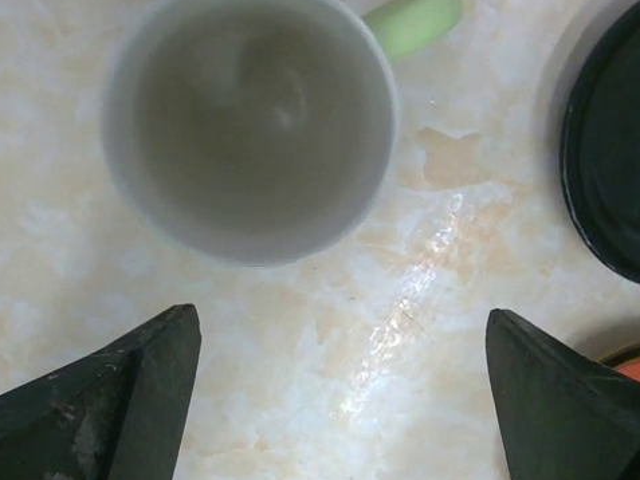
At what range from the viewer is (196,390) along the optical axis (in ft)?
0.95

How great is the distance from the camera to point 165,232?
163 millimetres

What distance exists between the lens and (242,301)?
279 mm

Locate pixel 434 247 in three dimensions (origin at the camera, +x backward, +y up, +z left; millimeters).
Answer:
(-285, -4, -56)

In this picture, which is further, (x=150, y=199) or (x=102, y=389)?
(x=150, y=199)

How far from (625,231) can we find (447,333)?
0.10 metres

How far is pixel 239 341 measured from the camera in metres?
0.28

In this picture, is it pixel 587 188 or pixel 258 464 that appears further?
pixel 258 464

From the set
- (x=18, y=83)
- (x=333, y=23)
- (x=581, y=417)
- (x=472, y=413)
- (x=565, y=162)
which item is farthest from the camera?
(x=472, y=413)

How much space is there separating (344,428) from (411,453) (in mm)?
43

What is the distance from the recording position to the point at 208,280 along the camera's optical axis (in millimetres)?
275

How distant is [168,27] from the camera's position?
164 millimetres

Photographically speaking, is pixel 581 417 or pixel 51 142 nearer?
pixel 581 417

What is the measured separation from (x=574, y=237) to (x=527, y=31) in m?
0.11

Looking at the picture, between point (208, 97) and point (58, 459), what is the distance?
19.8 cm

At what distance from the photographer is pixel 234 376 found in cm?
28.9

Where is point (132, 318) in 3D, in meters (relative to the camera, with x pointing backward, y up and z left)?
(-0.275, -0.037, 0.088)

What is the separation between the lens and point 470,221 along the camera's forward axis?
28.4cm

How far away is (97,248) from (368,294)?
5.06 inches

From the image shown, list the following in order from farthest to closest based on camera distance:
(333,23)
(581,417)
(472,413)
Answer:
(472,413), (333,23), (581,417)

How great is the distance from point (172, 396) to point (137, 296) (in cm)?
15.3

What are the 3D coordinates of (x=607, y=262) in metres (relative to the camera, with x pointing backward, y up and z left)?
(-0.282, -0.011, -0.142)

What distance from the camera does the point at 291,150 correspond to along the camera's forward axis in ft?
0.86
